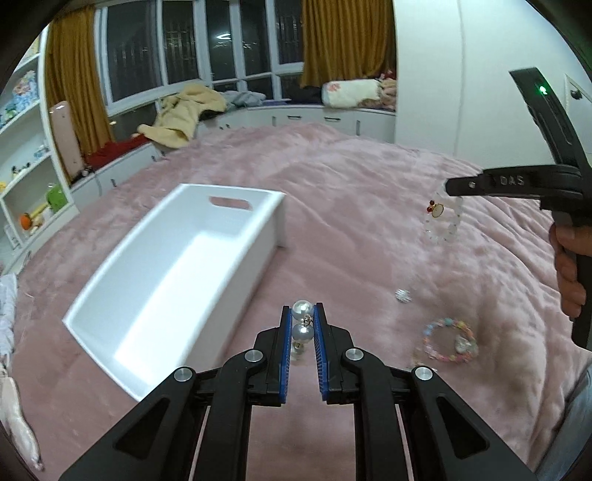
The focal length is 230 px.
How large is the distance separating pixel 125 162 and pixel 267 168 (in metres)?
1.276

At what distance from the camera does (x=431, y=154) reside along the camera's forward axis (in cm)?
67.7

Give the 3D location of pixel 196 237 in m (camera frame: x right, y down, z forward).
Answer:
(-0.188, -0.033, 0.388)

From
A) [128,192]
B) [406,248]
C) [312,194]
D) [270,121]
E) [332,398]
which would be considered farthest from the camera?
[270,121]

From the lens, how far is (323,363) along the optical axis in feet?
0.240

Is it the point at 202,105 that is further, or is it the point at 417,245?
the point at 202,105

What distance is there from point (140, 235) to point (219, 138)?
3.013ft

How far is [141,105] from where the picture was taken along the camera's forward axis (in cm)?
141.1

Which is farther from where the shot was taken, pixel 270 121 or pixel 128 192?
pixel 270 121

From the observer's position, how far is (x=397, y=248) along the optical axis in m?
0.356

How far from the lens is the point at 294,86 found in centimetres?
207.3

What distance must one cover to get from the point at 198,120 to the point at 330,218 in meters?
1.747

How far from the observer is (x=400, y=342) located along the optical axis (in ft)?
0.808

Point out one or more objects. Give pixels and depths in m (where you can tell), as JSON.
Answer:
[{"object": "white bin", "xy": [122, 296], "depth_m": 0.240}, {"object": "colourful bead bracelet", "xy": [450, 340]}, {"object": "pearl earring", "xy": [302, 321], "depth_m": 0.116}, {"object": "bedspread", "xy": [352, 178], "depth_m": 0.541}]

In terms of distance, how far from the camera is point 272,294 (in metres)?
0.306

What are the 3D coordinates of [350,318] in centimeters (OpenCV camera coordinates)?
(6.5, 8.0, 27.5)

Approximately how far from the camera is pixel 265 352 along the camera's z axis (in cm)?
7.9

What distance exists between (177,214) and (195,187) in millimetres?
52
